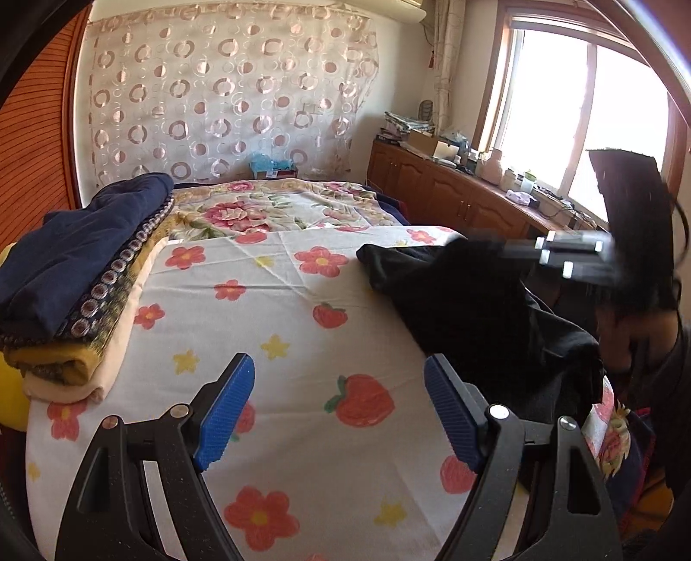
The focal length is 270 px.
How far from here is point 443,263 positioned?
229mm

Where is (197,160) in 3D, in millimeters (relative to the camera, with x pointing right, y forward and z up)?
(-999, 1529, 917)

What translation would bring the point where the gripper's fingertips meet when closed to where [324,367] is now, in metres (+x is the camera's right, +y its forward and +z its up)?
(-0.011, 0.076, -0.026)

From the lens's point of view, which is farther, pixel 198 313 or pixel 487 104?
pixel 487 104

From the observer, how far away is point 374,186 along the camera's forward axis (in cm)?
211.1

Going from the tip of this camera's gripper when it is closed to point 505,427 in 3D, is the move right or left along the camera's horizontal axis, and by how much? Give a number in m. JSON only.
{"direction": "right", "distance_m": 0.049}

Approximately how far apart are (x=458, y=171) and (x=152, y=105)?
2074 mm

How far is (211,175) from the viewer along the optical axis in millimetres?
1642

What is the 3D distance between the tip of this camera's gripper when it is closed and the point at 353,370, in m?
0.085

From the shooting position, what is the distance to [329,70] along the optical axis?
1.447 meters

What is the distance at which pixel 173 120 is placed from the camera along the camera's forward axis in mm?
1263

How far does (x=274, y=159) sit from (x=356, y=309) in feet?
6.102

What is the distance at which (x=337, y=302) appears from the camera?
10.70 inches

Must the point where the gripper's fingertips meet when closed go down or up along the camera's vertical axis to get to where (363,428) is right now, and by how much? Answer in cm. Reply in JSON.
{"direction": "down", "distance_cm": 6.2}

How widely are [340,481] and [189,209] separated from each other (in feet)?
3.648

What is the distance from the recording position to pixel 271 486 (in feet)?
0.420

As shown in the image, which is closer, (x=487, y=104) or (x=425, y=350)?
(x=425, y=350)

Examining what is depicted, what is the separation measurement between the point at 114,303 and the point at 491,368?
335 millimetres

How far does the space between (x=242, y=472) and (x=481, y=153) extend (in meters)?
2.025

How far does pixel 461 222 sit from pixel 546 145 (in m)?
0.863

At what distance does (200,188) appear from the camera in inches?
42.48

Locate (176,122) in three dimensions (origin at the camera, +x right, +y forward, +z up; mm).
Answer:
(-1094, 1282, 1135)

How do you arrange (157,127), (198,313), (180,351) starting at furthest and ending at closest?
(157,127) > (198,313) > (180,351)

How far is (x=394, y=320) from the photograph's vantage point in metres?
0.263

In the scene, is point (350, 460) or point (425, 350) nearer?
point (350, 460)

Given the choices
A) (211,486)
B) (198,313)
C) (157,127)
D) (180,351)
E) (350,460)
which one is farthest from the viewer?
(157,127)

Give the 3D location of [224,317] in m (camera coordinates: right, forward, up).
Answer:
(-0.105, 0.230, -0.024)
